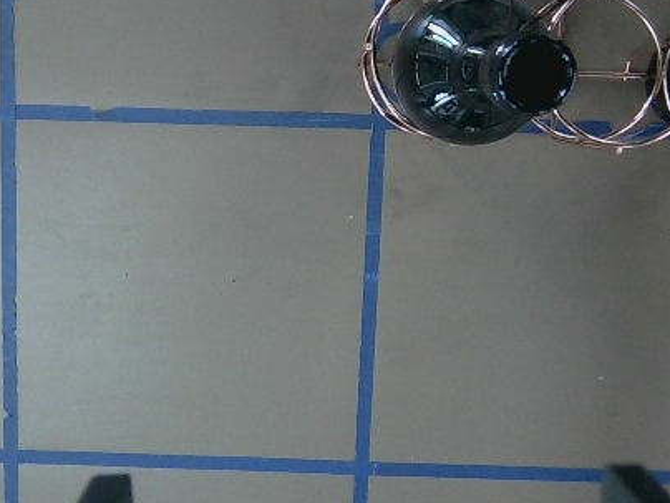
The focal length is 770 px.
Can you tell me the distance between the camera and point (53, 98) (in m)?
0.494

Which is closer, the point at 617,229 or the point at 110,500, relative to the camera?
the point at 110,500

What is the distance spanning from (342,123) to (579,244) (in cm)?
17.9

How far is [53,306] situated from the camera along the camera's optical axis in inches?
20.51

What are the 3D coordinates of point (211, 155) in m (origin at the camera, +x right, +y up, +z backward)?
(-0.082, 0.064, -0.504)

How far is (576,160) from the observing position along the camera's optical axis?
0.509 m

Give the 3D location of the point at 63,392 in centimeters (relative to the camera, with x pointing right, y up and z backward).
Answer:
(-18.8, -9.7, -53.3)

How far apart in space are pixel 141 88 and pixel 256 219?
0.376ft

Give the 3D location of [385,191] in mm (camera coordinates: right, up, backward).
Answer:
(34, 40, -511)

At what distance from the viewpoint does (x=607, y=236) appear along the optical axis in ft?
1.703

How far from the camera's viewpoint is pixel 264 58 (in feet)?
1.614

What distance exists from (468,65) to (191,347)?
0.304m

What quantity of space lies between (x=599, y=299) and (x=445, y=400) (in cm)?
12.5

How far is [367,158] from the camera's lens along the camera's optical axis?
506 millimetres

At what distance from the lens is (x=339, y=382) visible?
1.757ft

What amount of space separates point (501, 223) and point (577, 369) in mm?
115

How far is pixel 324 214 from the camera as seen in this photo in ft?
1.683

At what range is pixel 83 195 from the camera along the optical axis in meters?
0.507

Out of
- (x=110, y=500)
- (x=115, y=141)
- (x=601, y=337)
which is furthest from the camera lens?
(x=601, y=337)

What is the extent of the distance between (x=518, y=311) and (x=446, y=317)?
48 mm

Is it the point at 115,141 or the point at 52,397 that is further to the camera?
the point at 52,397

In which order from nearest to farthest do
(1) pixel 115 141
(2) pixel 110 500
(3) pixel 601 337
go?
(2) pixel 110 500, (1) pixel 115 141, (3) pixel 601 337
